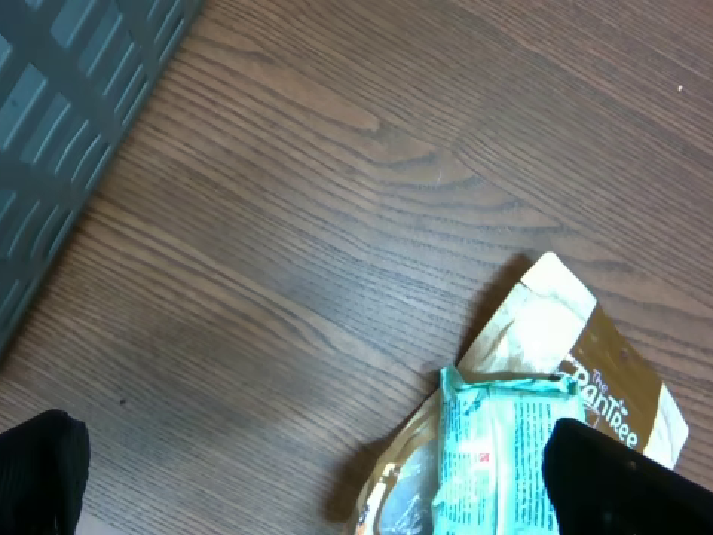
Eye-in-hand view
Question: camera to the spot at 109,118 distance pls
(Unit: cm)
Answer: roughly 21.8 centimetres

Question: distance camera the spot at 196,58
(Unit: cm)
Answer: roughly 27.7 centimetres

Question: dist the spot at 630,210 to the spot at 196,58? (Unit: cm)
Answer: roughly 28.7 centimetres

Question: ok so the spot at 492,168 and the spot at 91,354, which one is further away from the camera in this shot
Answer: the spot at 492,168

